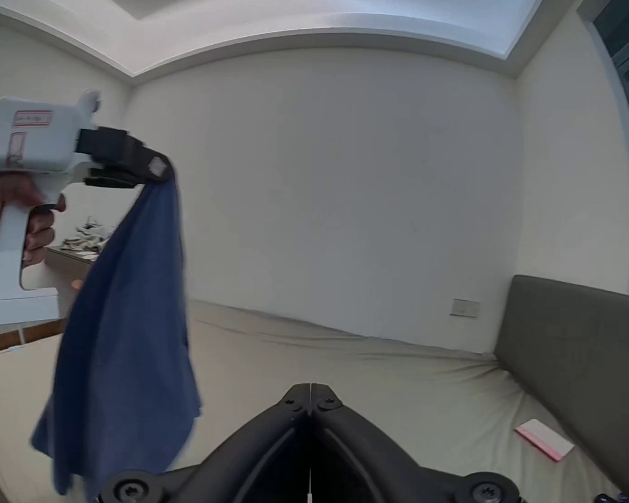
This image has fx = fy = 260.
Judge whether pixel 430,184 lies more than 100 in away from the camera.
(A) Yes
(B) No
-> B
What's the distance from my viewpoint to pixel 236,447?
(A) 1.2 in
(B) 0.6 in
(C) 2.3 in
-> C
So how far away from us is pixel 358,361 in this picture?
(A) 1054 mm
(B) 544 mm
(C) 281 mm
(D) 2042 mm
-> A
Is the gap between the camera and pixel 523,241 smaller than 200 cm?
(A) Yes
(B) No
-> A
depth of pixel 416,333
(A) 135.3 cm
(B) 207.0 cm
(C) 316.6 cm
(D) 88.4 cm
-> A
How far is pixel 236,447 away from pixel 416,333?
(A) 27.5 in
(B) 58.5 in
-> B
